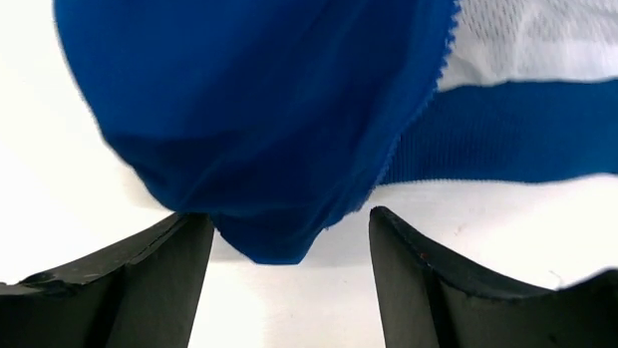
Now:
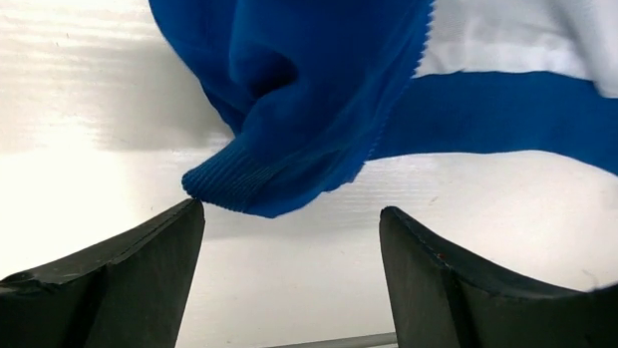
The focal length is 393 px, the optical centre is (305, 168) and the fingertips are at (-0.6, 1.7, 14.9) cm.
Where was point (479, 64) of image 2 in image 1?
[534, 71]
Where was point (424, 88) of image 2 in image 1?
[453, 103]
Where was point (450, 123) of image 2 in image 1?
[487, 148]
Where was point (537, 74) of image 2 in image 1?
[617, 84]
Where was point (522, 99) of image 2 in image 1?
[590, 117]
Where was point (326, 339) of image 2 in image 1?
out of view
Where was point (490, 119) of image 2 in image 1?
[543, 143]
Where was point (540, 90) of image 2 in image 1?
[615, 102]
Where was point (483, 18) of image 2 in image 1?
[546, 7]
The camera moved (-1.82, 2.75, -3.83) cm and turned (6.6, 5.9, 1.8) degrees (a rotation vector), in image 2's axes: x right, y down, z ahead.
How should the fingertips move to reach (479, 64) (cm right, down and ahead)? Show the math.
Match in image 1: (534, 71)
Lens distortion: small
Without the rotation = (534, 71) rotated by (-6.6, -5.9, -1.8) degrees = (476, 116)
Shift in y = 116 - 64 = 52 px
Pixels from centre = 116 - 168 = -52 px
Depth = (focal length × move down - pixels from centre × move ahead) / shift = (393 × 2.75 - (-52) × (-3.83)) / 52 = (1080.75 - 199.16) / 52 = 881.59 / 52 = 17.0 cm
Right of the camera = (x - centre x) × depth / focal length = (479 - 305) × 17.0 / 393 = 7.5 cm
Down from the camera = (y - centre y) × depth / focal length = (64 - 168) × 17.0 / 393 = -4.5 cm
Offset = (right, down, depth) - fingertips = (7.5, -4.5, 17.0) - (-0.6, 1.7, 14.9) = (8.1, -6.2, 2.1) cm
Between the fingers? no
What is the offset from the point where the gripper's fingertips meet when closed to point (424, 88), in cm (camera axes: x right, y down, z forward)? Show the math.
Match in image 1: (453, 103)
Lens distortion: small
Without the rotation = (453, 103) rotated by (-6.6, -5.9, -1.8) degrees = (406, 146)
Shift in y = 146 - 88 = 58 px
Pixels from centre = 146 - 168 = -22 px
Depth = (focal length × move down - pixels from centre × move ahead) / shift = (393 × 2.75 - (-22) × (-3.83)) / 58 = (1080.75 - 84.26) / 58 = 996.49 / 58 = 17.2 cm
Right of the camera = (x - centre x) × depth / focal length = (424 - 305) × 17.2 / 393 = 5.2 cm
Down from the camera = (y - centre y) × depth / focal length = (88 - 168) × 17.2 / 393 = -3.5 cm
Offset = (right, down, depth) - fingertips = (5.2, -3.5, 17.2) - (-0.6, 1.7, 14.9) = (5.8, -5.2, 2.3) cm
Between the fingers? no
